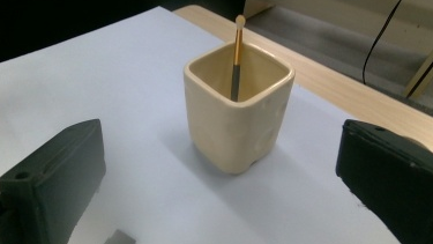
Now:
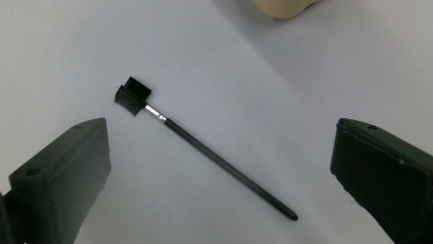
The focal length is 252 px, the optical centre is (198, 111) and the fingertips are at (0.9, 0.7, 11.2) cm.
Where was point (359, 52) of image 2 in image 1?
[295, 195]
